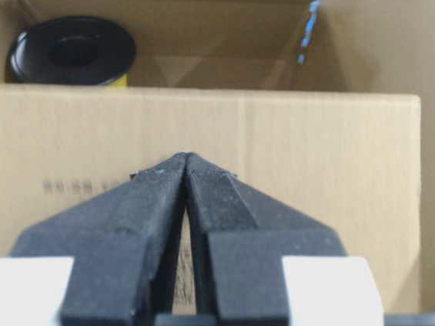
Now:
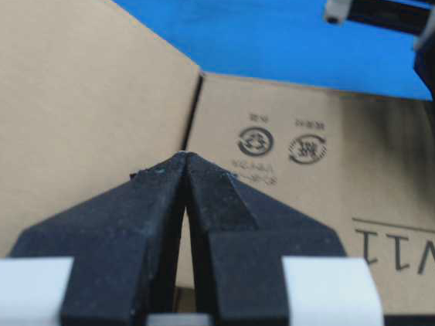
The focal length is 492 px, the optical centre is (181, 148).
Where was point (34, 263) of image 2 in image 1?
on the gripper
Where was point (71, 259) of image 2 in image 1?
on the gripper
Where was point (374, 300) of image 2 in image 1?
on the gripper
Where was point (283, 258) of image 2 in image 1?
on the gripper
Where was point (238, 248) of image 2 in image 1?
on the gripper
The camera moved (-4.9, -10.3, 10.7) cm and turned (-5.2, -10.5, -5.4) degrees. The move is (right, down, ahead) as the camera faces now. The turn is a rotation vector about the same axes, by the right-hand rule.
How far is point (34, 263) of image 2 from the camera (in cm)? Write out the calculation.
Same point in image 1: it moves with the camera, so can't triangulate
Depth ≈ 7.1 cm
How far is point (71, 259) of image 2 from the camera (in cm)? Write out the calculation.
Same point in image 1: it moves with the camera, so can't triangulate
Depth ≈ 7.2 cm
